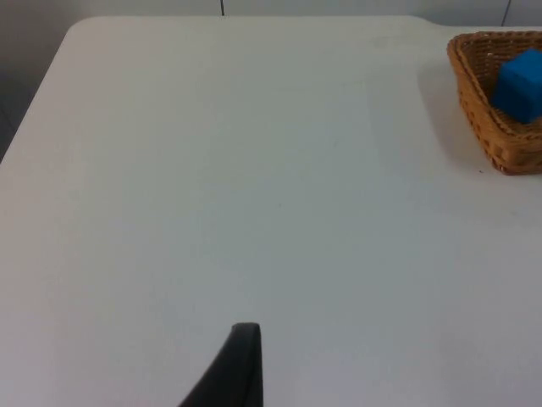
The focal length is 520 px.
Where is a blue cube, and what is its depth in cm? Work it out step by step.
Pixel: (518, 89)
Edges: (516, 58), (516, 119)
Size in the image = 119 - 58 = 61 px
Physical size: about 6.3 cm
Distance = focal length * physical size / size in the image = 520 * 6.3 / 61 = 53.7 cm
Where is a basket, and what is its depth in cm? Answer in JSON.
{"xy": [511, 143], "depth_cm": 47.9}
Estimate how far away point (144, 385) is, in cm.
38.7
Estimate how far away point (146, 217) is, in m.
0.495
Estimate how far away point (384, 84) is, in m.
0.634
